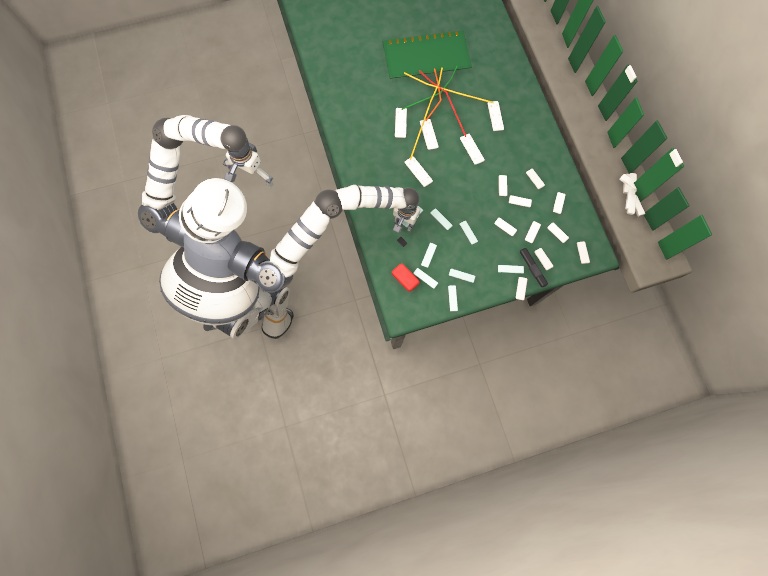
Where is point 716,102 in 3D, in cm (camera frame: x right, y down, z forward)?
(130.3, -72.7, 202.2)

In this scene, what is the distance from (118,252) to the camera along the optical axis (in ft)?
8.819

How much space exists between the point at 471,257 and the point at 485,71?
0.800 meters

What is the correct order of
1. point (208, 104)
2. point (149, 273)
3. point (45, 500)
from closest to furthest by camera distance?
point (45, 500), point (149, 273), point (208, 104)

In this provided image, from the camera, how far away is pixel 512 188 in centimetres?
197.5

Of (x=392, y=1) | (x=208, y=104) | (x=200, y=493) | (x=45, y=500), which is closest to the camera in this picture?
(x=45, y=500)

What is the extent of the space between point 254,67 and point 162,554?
2.578m

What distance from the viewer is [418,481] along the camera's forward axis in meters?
2.440

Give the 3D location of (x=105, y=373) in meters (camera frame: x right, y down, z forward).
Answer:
(-1.368, 0.420, 2.533)

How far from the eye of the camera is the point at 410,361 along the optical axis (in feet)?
8.465

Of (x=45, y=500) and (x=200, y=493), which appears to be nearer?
(x=45, y=500)

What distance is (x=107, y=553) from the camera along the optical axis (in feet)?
6.967

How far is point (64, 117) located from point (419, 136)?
6.994ft

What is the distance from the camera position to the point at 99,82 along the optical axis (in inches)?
115.58

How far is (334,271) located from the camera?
105.82 inches

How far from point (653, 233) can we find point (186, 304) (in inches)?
66.83

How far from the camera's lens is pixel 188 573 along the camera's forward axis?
7.618 ft

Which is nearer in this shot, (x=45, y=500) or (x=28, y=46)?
(x=45, y=500)

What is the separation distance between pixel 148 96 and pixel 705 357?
3.262 meters

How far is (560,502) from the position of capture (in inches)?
59.79

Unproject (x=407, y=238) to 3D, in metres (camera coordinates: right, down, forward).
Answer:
(0.087, -0.184, 1.915)

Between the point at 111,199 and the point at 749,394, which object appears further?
the point at 111,199

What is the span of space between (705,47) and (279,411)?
2.382 meters
